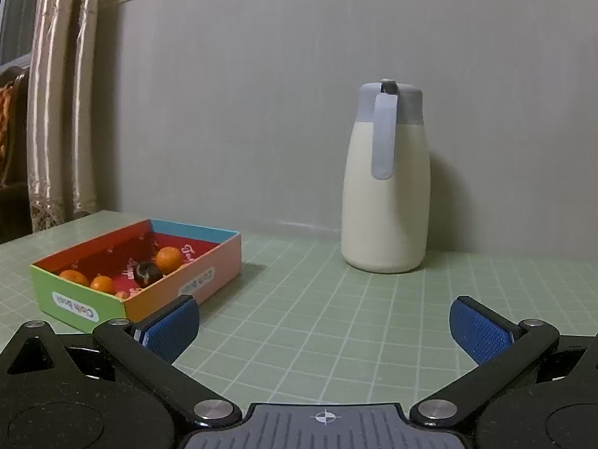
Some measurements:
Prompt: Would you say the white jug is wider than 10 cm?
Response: Yes

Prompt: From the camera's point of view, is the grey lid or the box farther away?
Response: The grey lid

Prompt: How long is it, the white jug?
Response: 26.4 cm

